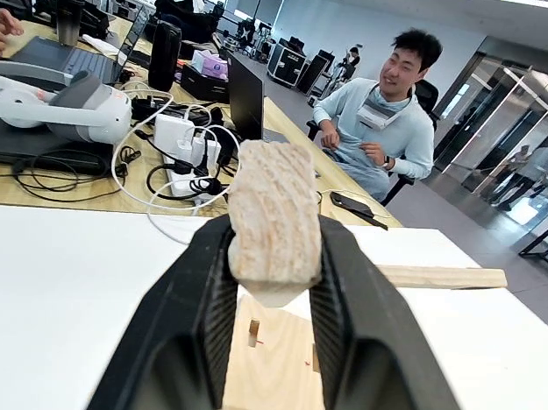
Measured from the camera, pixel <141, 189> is 51.4 cm away.
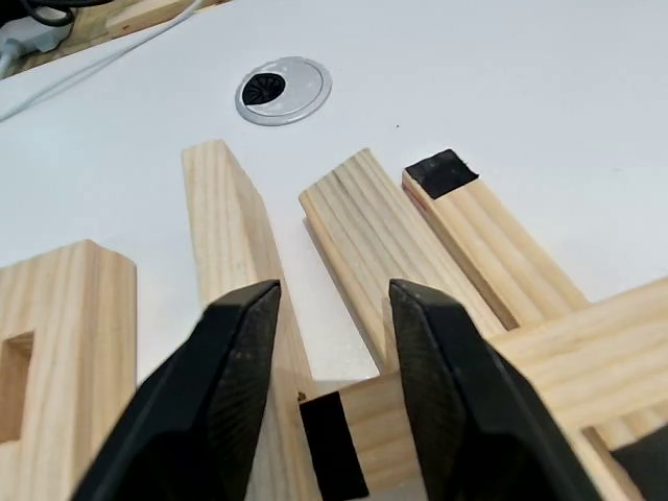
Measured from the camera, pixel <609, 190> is 13.3 cm away.
